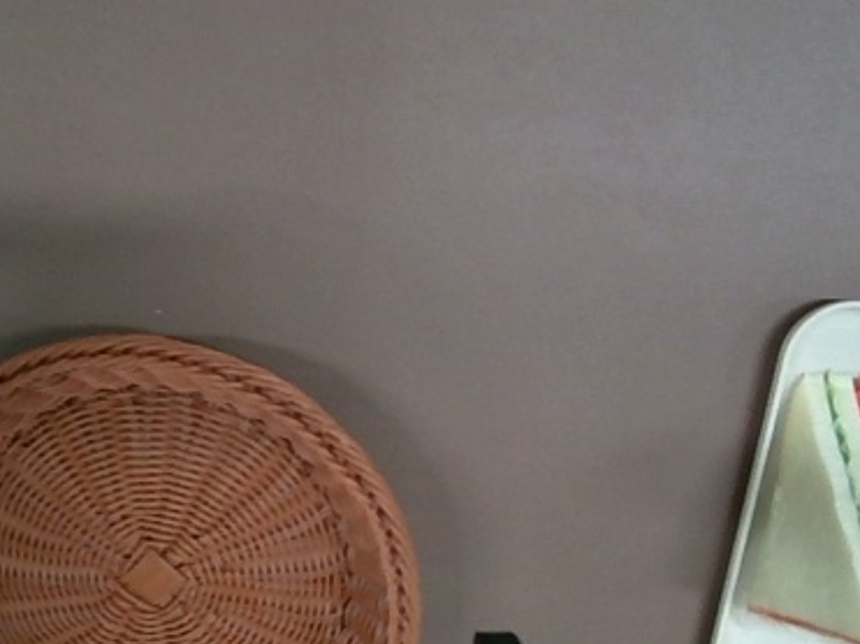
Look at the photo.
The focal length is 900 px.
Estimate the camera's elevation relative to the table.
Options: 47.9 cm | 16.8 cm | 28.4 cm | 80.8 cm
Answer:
47.9 cm
